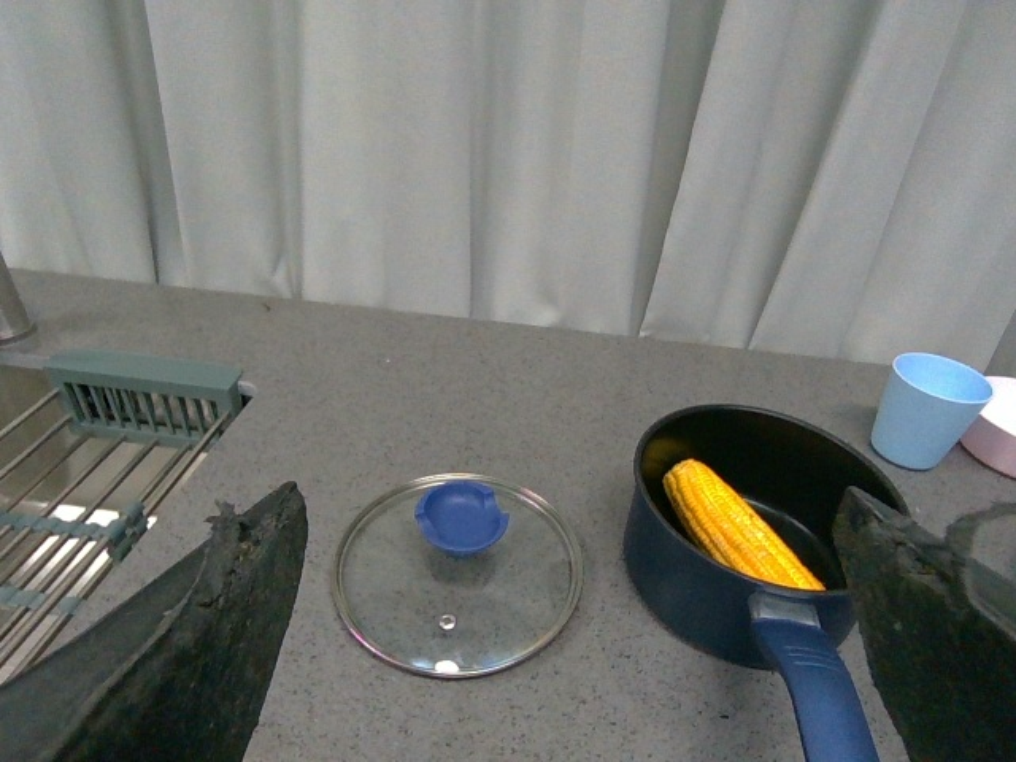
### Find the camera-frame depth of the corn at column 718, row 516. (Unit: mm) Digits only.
414

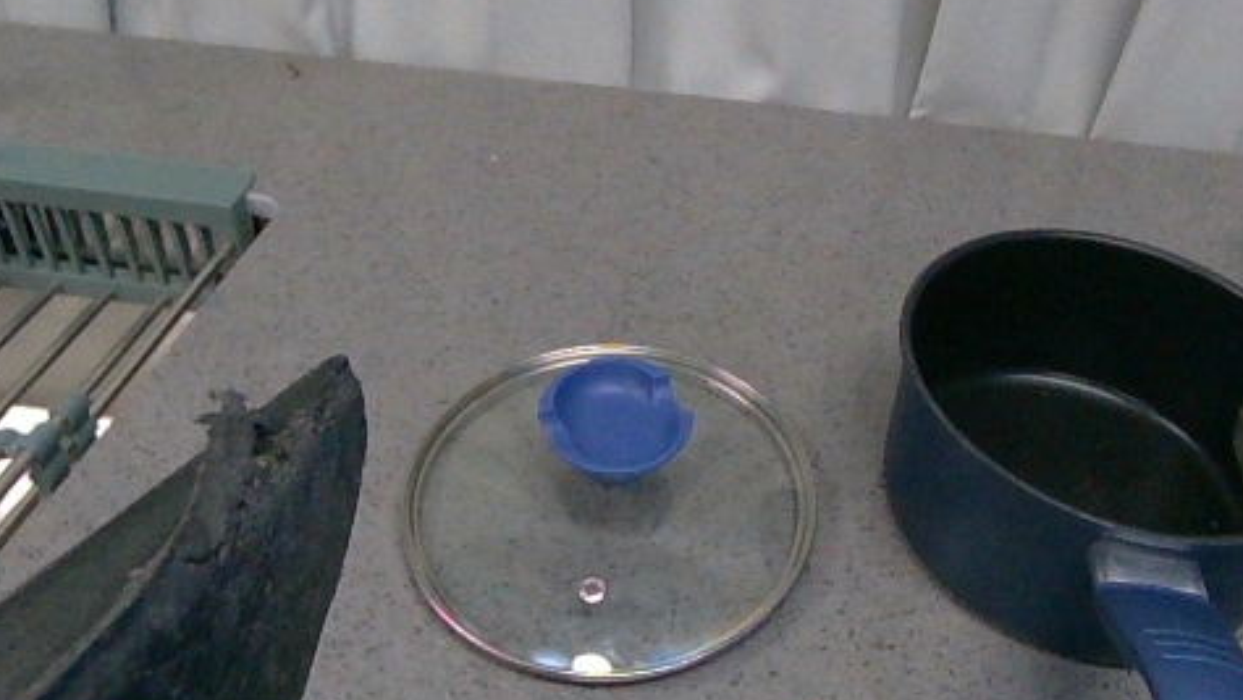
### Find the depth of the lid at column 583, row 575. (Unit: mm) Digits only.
404

